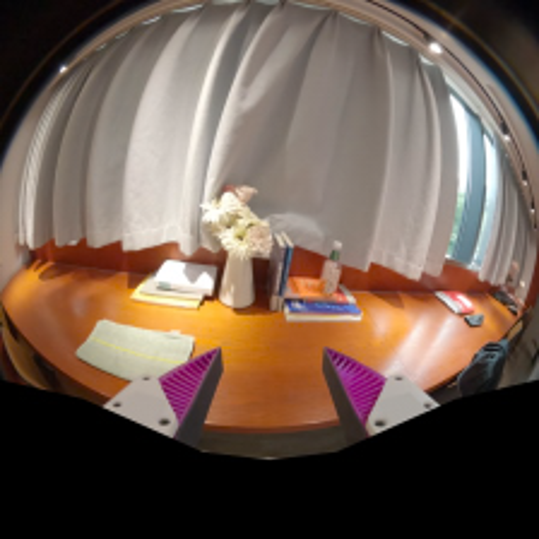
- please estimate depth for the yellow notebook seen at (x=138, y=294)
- 66.7 cm
